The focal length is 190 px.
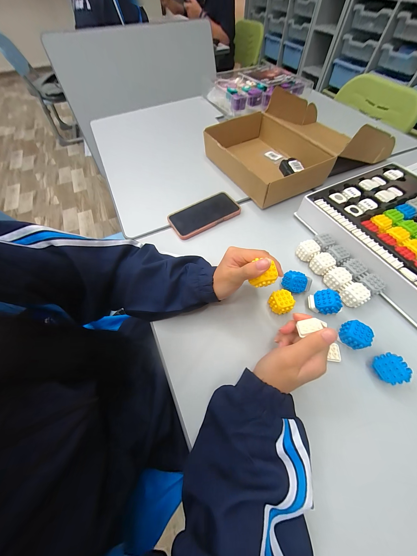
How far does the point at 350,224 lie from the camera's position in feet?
1.234

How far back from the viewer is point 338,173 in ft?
1.792

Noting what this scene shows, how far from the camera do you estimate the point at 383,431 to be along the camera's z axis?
26.7cm

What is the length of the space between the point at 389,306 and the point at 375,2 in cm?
212.6

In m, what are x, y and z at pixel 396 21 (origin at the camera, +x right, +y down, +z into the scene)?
(1.153, -1.573, 1.164)

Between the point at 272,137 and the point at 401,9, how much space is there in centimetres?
157.4

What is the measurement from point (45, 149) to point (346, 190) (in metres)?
2.409

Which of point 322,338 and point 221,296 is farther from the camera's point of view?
point 221,296

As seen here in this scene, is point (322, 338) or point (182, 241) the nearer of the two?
point (322, 338)

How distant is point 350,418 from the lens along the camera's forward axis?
272 mm

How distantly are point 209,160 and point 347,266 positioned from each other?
48.7 centimetres

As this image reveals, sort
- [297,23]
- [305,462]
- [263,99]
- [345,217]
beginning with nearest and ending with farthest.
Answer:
1. [305,462]
2. [345,217]
3. [263,99]
4. [297,23]

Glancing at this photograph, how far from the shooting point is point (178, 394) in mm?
287

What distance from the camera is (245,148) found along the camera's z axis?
616mm

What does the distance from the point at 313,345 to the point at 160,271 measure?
0.776 feet

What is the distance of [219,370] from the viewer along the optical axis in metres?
0.303

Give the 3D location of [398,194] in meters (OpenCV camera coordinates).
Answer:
(0.423, -0.186, 0.422)

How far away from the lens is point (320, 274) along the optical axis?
1.202ft

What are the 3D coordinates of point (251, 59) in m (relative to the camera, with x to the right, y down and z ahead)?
(0.353, -1.785, 1.552)

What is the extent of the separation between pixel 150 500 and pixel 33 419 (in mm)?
273

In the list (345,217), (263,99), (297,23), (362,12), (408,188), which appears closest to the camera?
(345,217)

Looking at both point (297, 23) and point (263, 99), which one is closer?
point (263, 99)

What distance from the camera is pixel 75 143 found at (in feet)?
5.819
